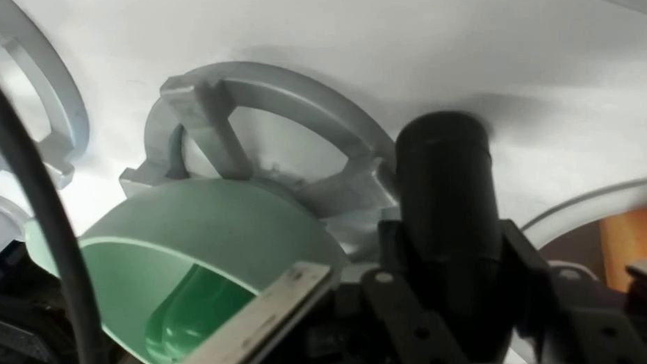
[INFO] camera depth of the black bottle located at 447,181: 14 cm.
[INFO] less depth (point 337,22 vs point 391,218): Point 337,22.
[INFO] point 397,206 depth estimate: 20 cm.
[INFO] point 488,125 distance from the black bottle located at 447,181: 4 cm.
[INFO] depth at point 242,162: 21 cm.
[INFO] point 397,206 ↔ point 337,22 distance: 7 cm.
